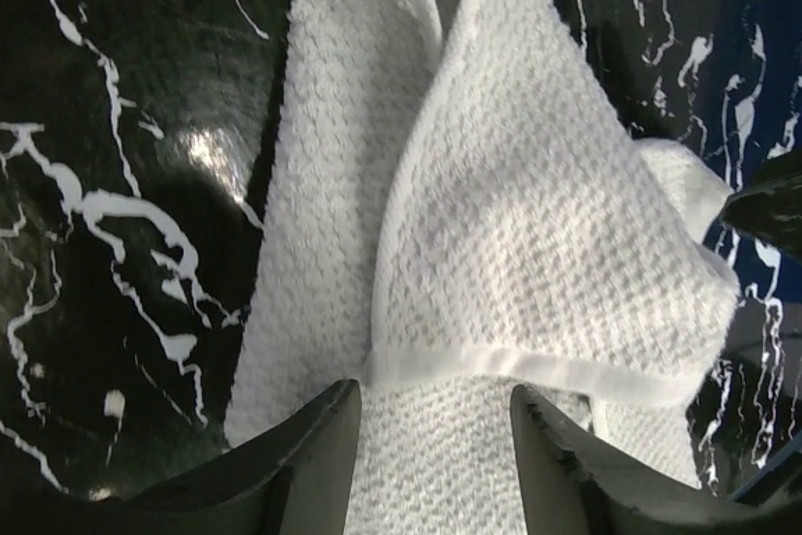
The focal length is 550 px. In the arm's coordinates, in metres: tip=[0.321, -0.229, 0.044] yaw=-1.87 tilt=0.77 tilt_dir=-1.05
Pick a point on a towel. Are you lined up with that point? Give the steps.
Towel: at (475, 238)
Going straight down, the gripper lands at: (416, 388)
Offset right in the image ~ 0.011 m
Offset up in the image ~ 0.044 m
Image right, in the arm's axes = (cos(yaw), sin(yaw)) = (cos(-1.87), sin(-1.87)) = (-0.295, -0.956)
Image up, in the arm's axes = (-sin(yaw), cos(yaw)) = (0.956, -0.295)
Move = offset right * image right + offset up * image up = 0.011 * (-0.295, -0.956) + 0.044 * (0.956, -0.295) = (0.039, -0.023) m
New position = tip + move = (0.321, -0.229) + (0.039, -0.023) = (0.360, -0.252) m
Distance to move = sqrt(0.039**2 + (-0.023)**2) = 0.045 m
Lined up (within 0.02 m)? 0.045 >= 0.02, so no
